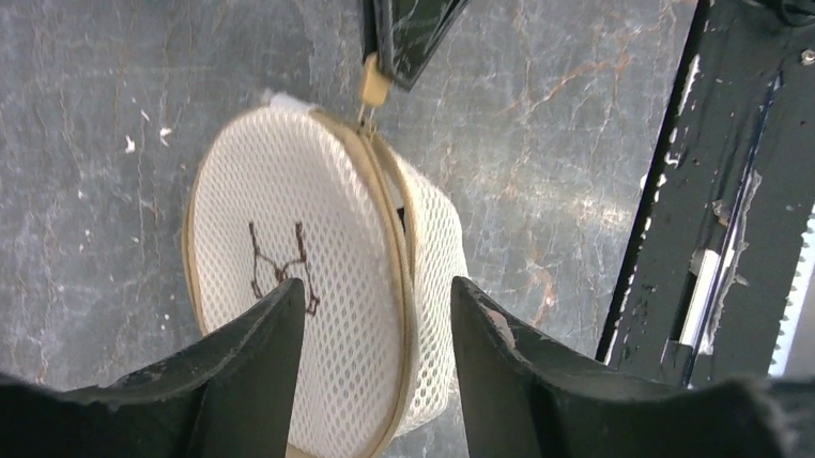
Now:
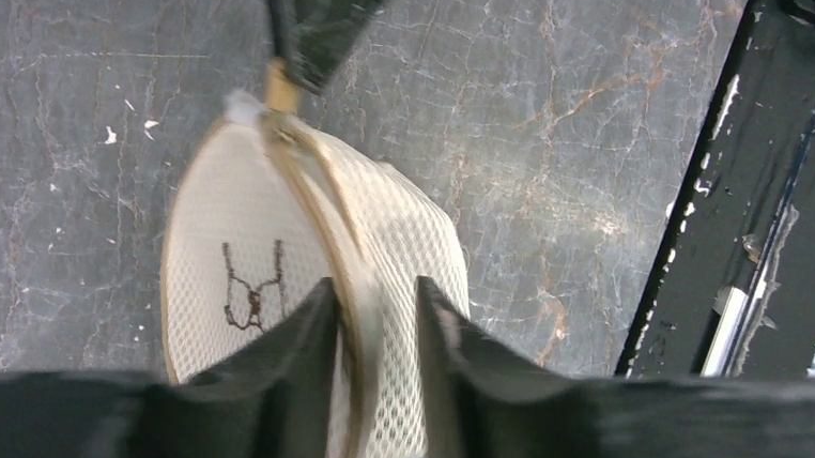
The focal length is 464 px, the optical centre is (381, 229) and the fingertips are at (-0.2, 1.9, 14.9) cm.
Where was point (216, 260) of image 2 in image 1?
[243, 237]
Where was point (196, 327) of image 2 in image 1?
[228, 300]
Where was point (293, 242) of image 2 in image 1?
[313, 224]
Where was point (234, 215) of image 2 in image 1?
[259, 198]
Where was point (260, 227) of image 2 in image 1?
[284, 210]
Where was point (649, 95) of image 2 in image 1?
[618, 78]
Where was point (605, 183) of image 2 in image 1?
[582, 161]
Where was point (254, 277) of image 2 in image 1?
[279, 256]
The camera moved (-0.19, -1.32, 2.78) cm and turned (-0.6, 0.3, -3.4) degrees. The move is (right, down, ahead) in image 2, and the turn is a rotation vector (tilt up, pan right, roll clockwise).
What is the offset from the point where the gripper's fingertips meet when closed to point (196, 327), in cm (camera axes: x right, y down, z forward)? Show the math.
Same point in image 1: (228, 300)
Lens distortion: small
Without the rotation = (228, 300) rotated by (0.6, -0.3, 3.4) degrees = (222, 286)
Disparity in y = 286 - 327 = -41 px
Pixels from centre = 286 - 229 = 57 px
Depth = (focal length × move down - pixels from centre × move ahead) / disparity = (464 × (-1.32) - 57 × 2.78) / (-41) = (-612.48 - 158.46) / (-41) = -770.94 / (-41) = 18.8 cm
Right of the camera = (x - centre x) × depth / focal length = (196 - 381) × 18.8 / 464 = -7.5 cm
Down from the camera = (y - centre y) × depth / focal length = (327 - 229) × 18.8 / 464 = 4.0 cm
Offset = (right, down, depth) - fingertips = (-7.5, 4.0, 18.8) - (-0.2, 1.9, 14.9) = (-7.3, 2.1, 3.9) cm
Would the fingertips close on that exact spot? no
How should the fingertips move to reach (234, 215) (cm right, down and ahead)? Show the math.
Same point in image 1: (259, 198)
Lens distortion: small
Without the rotation = (259, 198) rotated by (0.6, -0.3, 3.4) degrees = (259, 186)
Disparity in y = 186 - 215 = -29 px
Pixels from centre = 186 - 229 = -43 px
Depth = (focal length × move down - pixels from centre × move ahead) / disparity = (464 × (-1.32) - (-43) × 2.78) / (-29) = (-612.48 - (-119.54)) / (-29) = -492.94 / (-29) = 17.0 cm
Right of the camera = (x - centre x) × depth / focal length = (234 - 381) × 17.0 / 464 = -5.4 cm
Down from the camera = (y - centre y) × depth / focal length = (215 - 229) × 17.0 / 464 = -0.5 cm
Offset = (right, down, depth) - fingertips = (-5.4, -0.5, 17.0) - (-0.2, 1.9, 14.9) = (-5.2, -2.4, 2.1) cm
Would the fingertips close on that exact spot? no
